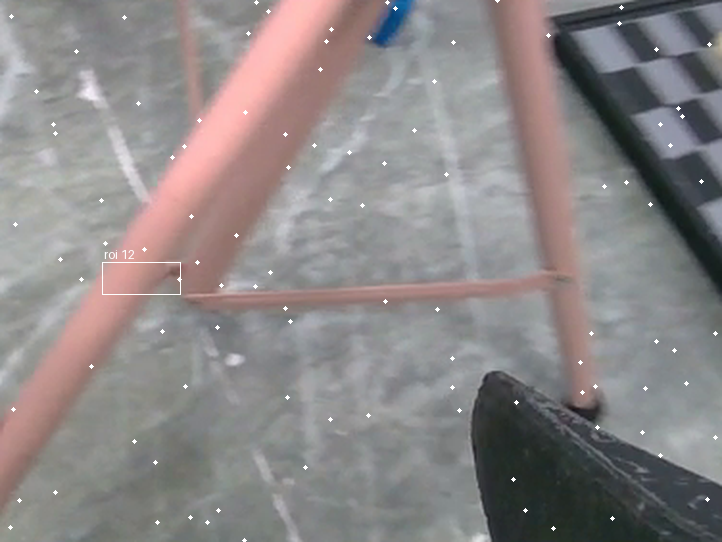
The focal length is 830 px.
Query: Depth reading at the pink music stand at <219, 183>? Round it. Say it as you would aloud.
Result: Seven inches.
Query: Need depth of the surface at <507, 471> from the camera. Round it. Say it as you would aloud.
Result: Five inches.
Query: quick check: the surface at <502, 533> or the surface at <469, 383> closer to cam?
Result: The surface at <502, 533>.
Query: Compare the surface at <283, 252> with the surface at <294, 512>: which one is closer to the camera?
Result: The surface at <294, 512>.
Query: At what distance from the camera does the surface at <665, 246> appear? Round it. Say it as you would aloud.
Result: Twenty-two inches.
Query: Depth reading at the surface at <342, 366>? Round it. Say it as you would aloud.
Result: Sixteen inches.
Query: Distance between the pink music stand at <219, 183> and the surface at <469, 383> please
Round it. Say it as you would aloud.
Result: Eleven inches.
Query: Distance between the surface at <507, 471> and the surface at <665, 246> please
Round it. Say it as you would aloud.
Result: Eighteen inches.
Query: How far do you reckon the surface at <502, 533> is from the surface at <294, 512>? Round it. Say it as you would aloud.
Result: Ten inches.
